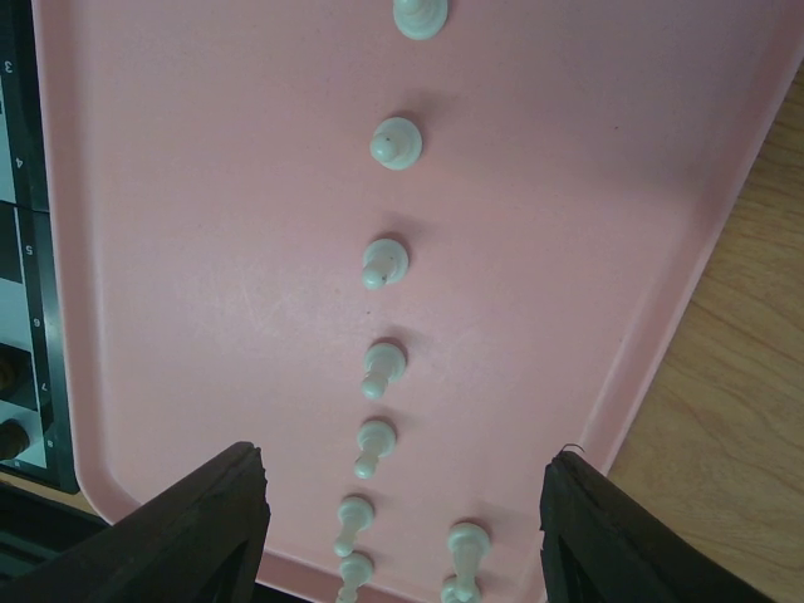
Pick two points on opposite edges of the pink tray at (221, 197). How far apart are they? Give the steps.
Real size: about 22.8 cm
Edge pixels: (63, 301), (686, 301)
Apparent size = 686 - 63 = 623 px
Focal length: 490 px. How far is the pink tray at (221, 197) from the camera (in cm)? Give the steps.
Depth = focal length * real size / apparent size = 490 * 22.8 / 623 = 17.9 cm
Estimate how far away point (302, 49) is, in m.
0.154
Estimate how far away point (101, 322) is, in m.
0.208
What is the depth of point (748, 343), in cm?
16.1
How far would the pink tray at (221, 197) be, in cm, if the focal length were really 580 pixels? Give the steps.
Depth = focal length * real size / apparent size = 580 * 22.8 / 623 = 21.2 cm
